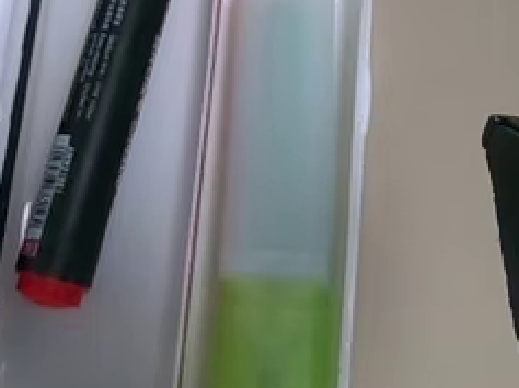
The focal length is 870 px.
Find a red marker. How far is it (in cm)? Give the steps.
Location: (108, 97)
Edge pixels: (80, 61), (145, 79)
Size in the image = sqrt((145 - 80)^2 + (79 - 61)^2) = 67 px
Real size: about 1.6 cm
Depth = focal length * real size / size in the image = 870 * 1.6 / 67 = 20.8 cm
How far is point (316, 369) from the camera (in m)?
0.19
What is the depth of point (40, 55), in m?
0.22
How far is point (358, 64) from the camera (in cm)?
21.4
